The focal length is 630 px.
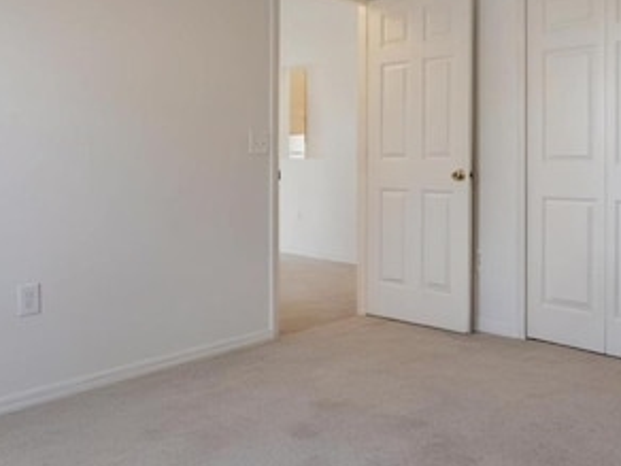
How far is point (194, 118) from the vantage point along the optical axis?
3206 mm

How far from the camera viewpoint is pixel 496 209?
361 centimetres

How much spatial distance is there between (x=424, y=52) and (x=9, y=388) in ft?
9.00

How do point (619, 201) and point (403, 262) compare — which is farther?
point (403, 262)

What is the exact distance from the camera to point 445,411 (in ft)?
8.42

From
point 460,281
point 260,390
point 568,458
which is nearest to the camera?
point 568,458

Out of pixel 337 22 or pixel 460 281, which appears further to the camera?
pixel 337 22

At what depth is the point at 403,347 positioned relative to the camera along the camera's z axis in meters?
3.46

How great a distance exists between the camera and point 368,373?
10.0 ft

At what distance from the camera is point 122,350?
306 cm

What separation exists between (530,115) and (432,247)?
0.98 m

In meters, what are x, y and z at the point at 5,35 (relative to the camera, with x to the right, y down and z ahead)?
(-1.20, -0.79, 2.56)

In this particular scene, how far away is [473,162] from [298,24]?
11.5 ft

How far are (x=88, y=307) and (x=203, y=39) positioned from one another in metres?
1.39

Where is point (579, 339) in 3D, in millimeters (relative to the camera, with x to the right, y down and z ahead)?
(1437, 559, 3321)

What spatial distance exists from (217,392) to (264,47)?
1803mm

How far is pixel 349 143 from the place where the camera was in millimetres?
6231

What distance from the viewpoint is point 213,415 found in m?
2.60

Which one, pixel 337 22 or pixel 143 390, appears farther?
pixel 337 22

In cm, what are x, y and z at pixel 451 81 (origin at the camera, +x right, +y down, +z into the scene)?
(84, -89, 361)

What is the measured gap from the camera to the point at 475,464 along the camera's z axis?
212 cm

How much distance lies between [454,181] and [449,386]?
1284 millimetres

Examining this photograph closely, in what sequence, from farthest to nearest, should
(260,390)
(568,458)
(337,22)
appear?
1. (337,22)
2. (260,390)
3. (568,458)
